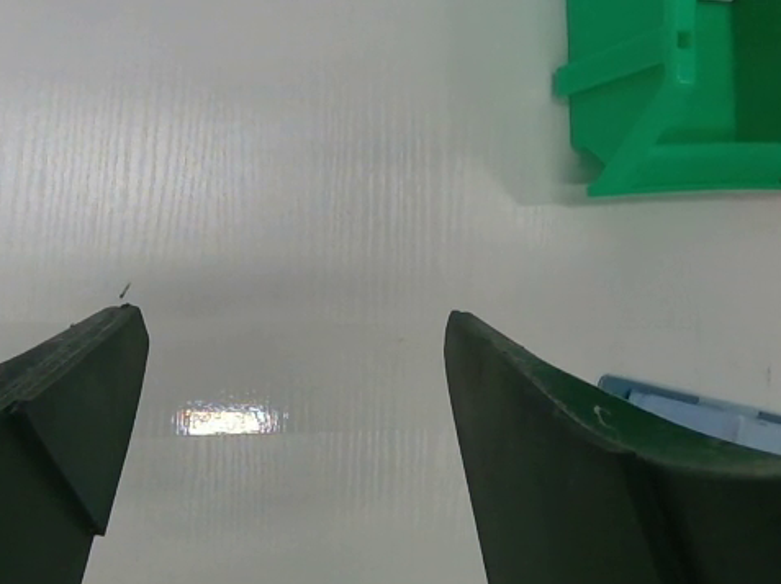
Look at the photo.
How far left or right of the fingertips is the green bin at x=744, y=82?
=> Right by 22 cm
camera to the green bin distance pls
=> 32 cm
